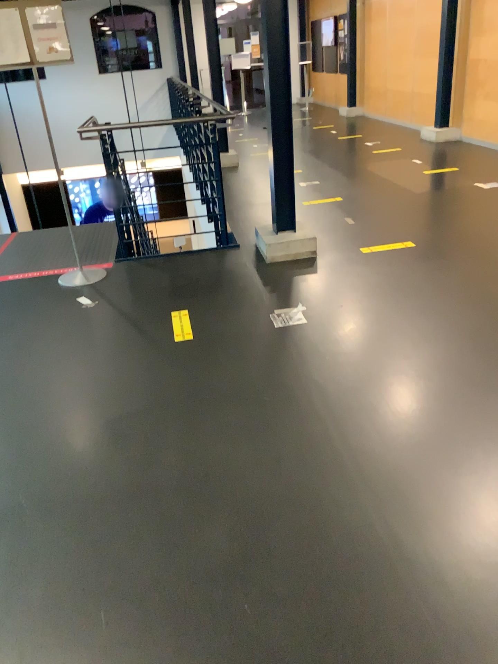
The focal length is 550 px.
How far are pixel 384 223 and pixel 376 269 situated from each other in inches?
43.5

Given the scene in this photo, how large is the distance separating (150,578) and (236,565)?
0.26m

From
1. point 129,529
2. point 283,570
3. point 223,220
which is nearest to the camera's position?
point 283,570

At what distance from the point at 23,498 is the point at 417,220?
3.76 metres

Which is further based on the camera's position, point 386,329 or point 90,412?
point 386,329

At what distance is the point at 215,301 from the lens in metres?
3.45

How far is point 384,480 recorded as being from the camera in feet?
6.33

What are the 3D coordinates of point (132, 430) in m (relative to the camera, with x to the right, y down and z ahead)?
(-0.49, 0.44, 2.31)

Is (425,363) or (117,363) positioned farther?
(117,363)

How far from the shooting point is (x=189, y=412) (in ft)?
7.86

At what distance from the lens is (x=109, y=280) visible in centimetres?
396

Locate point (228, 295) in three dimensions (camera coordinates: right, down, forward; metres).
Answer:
(-0.13, -0.19, 3.51)

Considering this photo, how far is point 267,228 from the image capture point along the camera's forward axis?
4.60m

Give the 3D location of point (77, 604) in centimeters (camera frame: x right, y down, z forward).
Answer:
(-49, 80, 157)

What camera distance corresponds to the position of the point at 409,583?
1552 millimetres

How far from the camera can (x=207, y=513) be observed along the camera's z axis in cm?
185

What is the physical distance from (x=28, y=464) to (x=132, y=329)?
3.79 feet

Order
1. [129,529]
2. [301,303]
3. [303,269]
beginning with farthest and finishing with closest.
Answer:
1. [303,269]
2. [301,303]
3. [129,529]

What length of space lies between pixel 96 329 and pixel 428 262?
2244 millimetres

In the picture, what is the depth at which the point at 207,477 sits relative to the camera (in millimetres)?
2016

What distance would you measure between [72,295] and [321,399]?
2090 mm

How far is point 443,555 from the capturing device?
1630 millimetres

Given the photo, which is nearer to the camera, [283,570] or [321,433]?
[283,570]
